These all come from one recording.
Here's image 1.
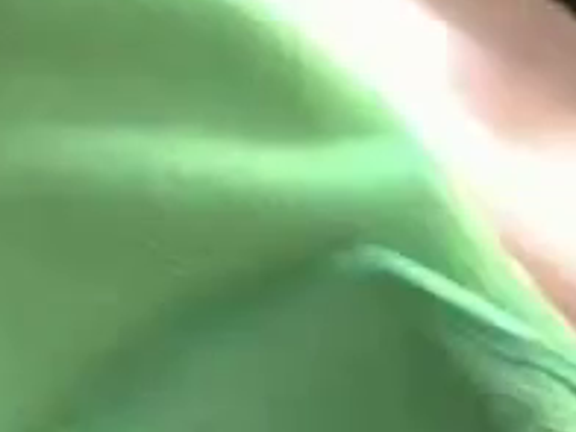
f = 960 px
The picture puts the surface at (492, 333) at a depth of 6.7 inches.
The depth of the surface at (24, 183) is 6.8 inches.
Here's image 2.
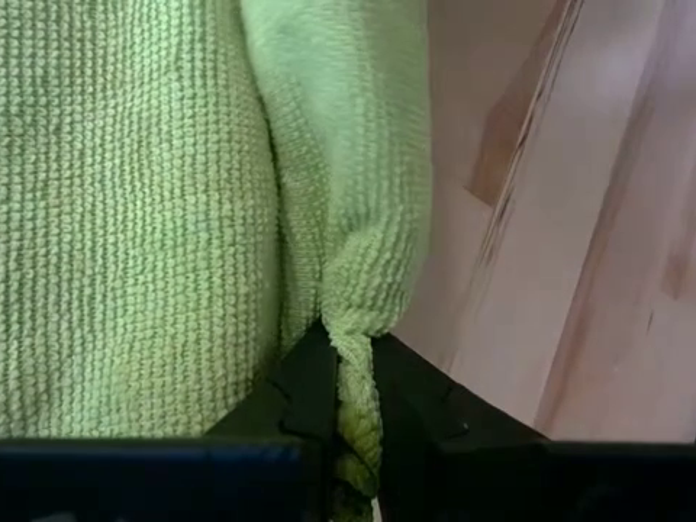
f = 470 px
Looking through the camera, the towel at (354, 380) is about 3.2 inches away.
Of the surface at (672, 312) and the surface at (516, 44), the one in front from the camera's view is the surface at (516, 44).
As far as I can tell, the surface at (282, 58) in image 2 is 3.9 inches from the camera.
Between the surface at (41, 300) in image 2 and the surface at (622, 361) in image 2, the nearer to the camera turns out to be the surface at (41, 300) in image 2.
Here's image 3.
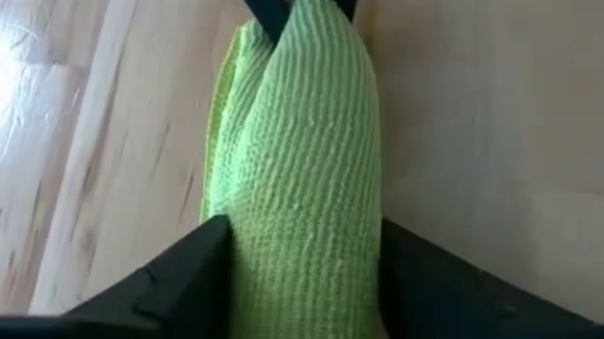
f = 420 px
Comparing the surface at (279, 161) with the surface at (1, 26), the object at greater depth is the surface at (1, 26).
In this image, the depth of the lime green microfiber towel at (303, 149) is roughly 3.6 inches.
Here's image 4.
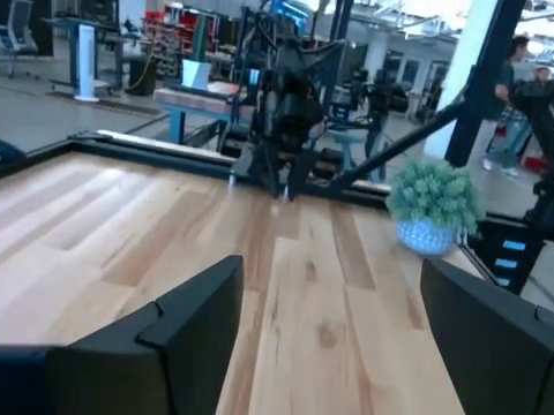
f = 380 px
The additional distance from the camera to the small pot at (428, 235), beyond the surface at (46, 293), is 7.3 inches.
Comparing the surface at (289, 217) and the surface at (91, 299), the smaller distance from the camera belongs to the surface at (91, 299).
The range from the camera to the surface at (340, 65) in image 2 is 3.7 inches.
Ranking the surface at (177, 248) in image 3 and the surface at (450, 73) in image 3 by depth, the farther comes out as the surface at (450, 73) in image 3.
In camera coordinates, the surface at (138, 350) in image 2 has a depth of 3.6 inches.
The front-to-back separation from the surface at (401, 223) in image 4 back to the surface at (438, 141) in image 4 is 5.3 inches.
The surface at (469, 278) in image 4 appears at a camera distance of 3.4 inches.
